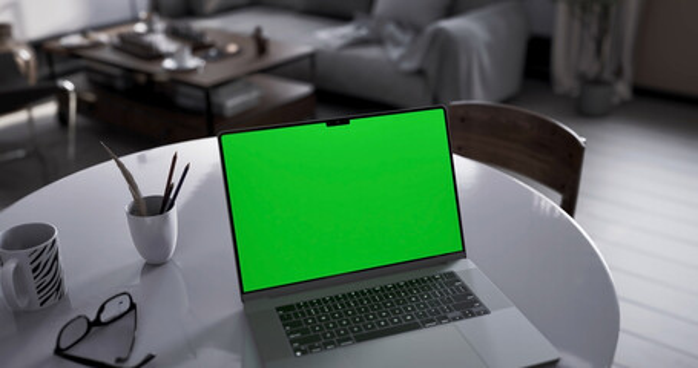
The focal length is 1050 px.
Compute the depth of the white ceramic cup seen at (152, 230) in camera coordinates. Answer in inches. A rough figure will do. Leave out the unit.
61
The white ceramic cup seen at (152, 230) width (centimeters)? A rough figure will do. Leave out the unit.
7
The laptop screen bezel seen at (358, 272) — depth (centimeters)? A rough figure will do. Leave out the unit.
153
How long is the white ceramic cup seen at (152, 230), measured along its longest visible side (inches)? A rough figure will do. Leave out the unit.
4
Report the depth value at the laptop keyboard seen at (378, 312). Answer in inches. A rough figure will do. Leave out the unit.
58
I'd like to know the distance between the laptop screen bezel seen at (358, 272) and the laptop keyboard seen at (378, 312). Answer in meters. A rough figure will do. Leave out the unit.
0.07
